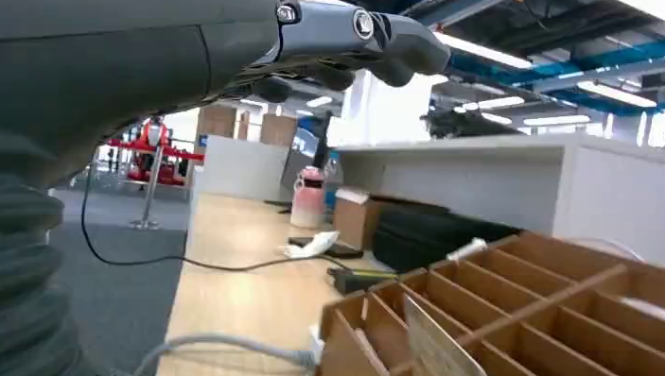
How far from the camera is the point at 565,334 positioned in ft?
0.61

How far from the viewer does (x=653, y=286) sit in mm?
200

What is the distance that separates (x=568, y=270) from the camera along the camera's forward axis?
0.796 feet

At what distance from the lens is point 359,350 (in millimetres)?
210

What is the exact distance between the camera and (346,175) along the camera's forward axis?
1264mm

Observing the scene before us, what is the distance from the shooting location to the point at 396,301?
0.862 feet

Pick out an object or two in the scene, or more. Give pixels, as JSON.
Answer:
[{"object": "organizer", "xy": [542, 316]}, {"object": "card", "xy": [442, 365]}]

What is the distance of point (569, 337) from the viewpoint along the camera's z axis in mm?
185
